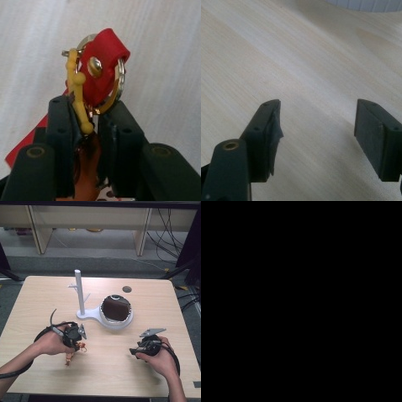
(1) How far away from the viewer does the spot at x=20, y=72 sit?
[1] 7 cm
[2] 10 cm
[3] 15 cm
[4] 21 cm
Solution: [3]
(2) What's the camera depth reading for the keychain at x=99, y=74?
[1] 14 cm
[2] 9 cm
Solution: [2]
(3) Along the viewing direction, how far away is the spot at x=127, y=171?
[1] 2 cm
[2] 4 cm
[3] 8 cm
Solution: [3]
